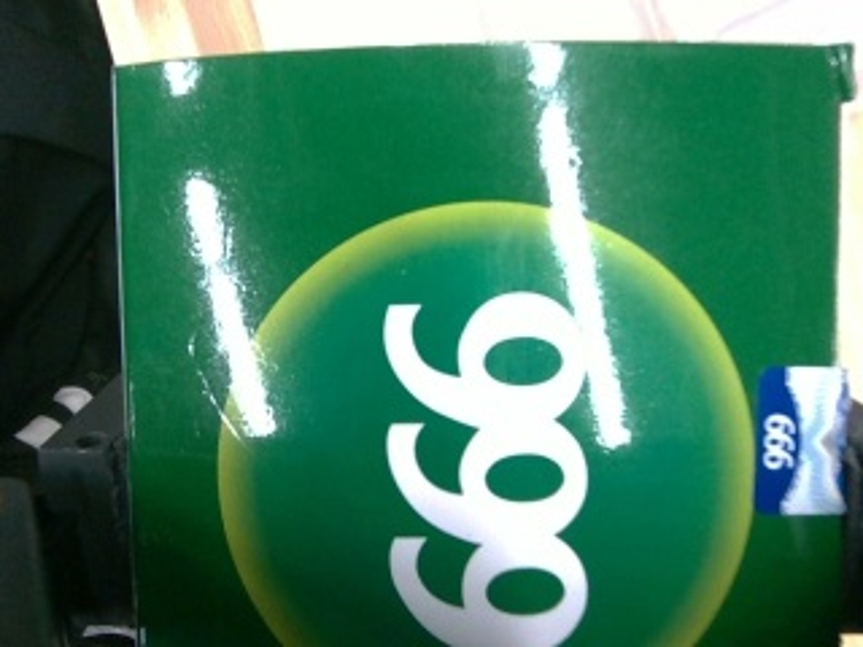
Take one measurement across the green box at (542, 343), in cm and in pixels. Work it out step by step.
Physical span ~ 7.9 cm
Edge pixels: (125, 343), (831, 343)
Span in the image = 831 - 125 = 706 px
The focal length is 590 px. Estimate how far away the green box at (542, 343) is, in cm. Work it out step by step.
Distance from the camera = focal length * physical span / span in the image = 590 * 7.9 / 706 = 6.6 cm
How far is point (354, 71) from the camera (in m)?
0.062
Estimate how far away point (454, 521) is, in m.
0.064
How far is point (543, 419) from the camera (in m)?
0.064
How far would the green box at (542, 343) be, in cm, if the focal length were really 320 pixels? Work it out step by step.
Distance from the camera = focal length * physical span / span in the image = 320 * 7.9 / 706 = 3.6 cm
